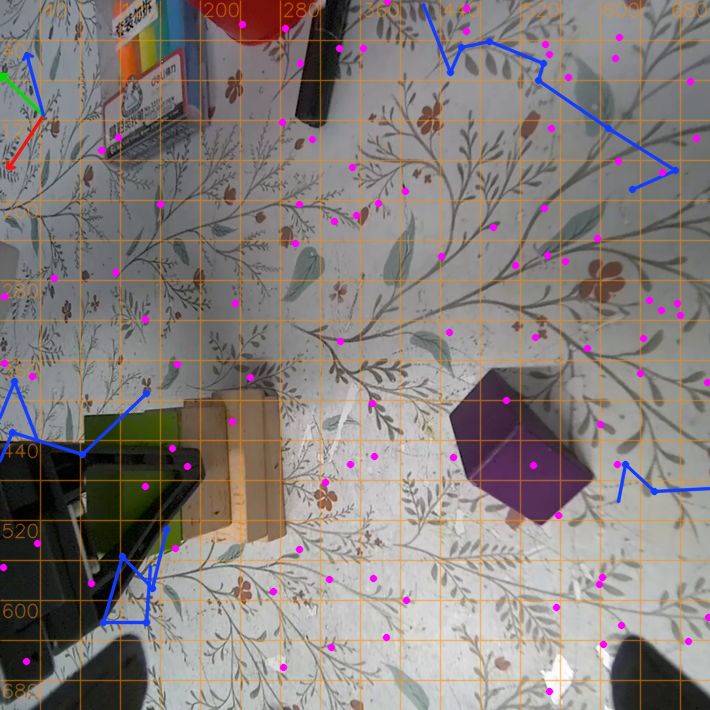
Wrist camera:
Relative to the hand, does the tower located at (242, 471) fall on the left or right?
To reach the tower located at (242, 471), the hand has to go left.
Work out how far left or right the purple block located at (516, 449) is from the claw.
With respect to the gripper tips, the lateral displacement of the purple block located at (516, 449) is 5.1 cm to the right.
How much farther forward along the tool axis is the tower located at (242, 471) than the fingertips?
The along-axis distance from the fingertips to the tower located at (242, 471) works out to 14.0 cm.
